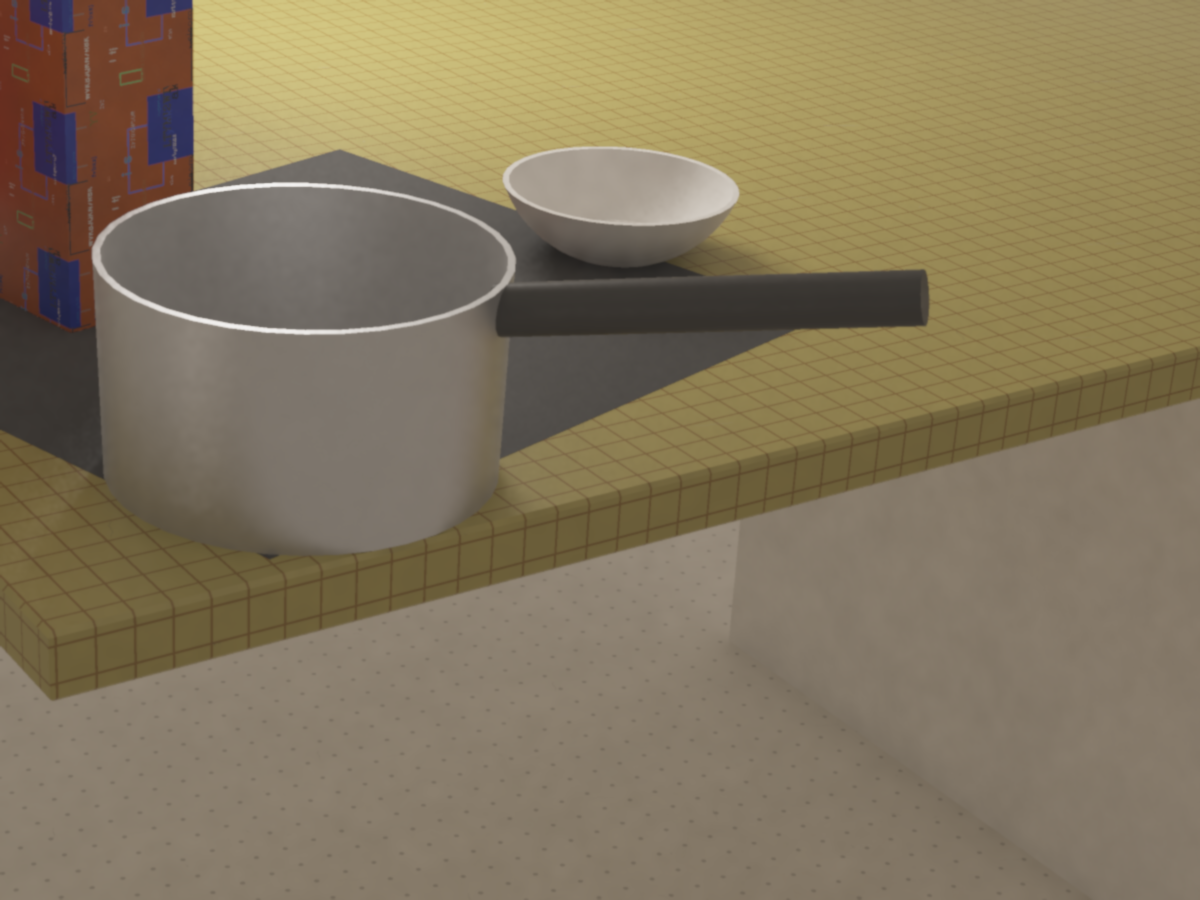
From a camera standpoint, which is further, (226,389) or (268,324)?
(268,324)

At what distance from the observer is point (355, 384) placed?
977mm

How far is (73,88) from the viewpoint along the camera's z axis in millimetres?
1146

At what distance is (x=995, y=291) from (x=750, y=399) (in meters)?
0.21

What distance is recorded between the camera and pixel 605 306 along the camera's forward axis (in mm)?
1005

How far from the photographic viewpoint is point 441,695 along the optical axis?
8.305 ft

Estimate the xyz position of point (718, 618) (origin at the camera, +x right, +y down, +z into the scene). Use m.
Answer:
(0.125, 0.178, 2.711)

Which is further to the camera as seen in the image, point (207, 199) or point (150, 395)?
point (207, 199)

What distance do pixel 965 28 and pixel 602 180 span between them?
49.7 cm

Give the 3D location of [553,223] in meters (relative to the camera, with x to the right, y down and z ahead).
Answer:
(-0.023, -0.113, 1.284)

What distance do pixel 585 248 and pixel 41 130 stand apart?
280mm

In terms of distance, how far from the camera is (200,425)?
3.238 ft

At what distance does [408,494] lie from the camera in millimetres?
1010

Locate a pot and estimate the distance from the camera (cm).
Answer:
(366,396), 98.1 cm

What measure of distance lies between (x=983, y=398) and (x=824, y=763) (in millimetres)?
1311

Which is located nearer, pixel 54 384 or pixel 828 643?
pixel 54 384

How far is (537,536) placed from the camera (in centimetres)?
105.8

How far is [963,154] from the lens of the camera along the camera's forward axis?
152.1cm
